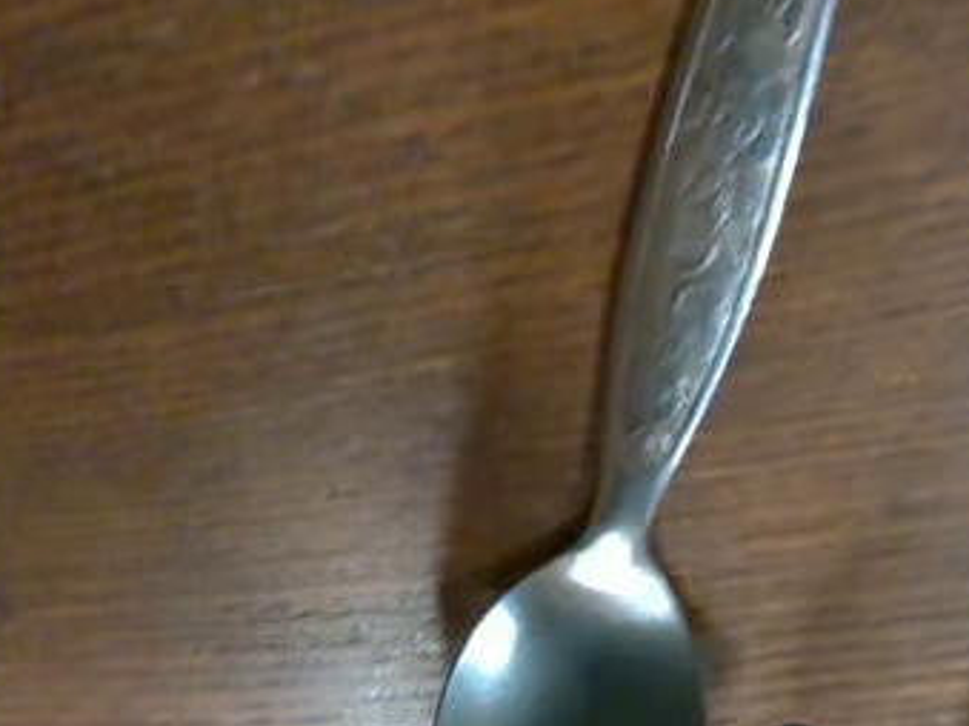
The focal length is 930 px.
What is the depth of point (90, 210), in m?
0.085
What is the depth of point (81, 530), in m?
0.101
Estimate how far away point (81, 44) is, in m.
0.079
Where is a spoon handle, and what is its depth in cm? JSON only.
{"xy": [744, 84], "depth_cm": 7.5}
